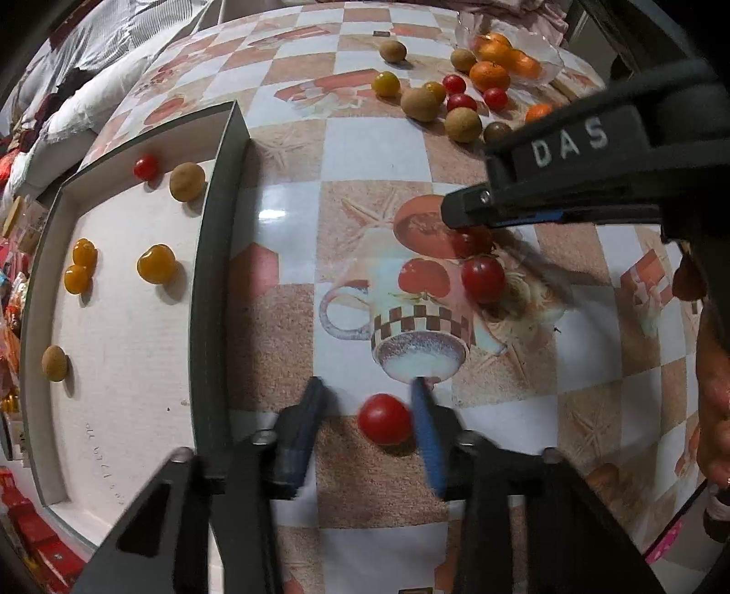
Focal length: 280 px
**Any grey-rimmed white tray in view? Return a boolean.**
true

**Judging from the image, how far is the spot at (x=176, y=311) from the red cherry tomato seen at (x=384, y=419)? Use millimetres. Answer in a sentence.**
distance from the spot at (x=176, y=311) to the red cherry tomato seen at (x=384, y=419) is roughly 122 mm

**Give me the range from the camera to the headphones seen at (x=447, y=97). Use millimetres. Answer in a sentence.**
This photo doesn't show any headphones.

